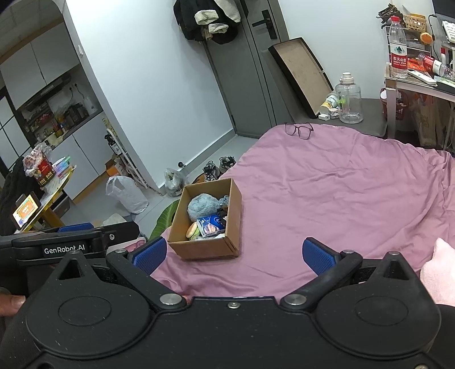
Measured across, the cardboard box located at column 226, row 246 comes to 17.5 cm.
The segment joining the cardboard box located at column 226, row 246 and the pink bed sheet located at column 346, row 188 has a length of 35.8 cm.
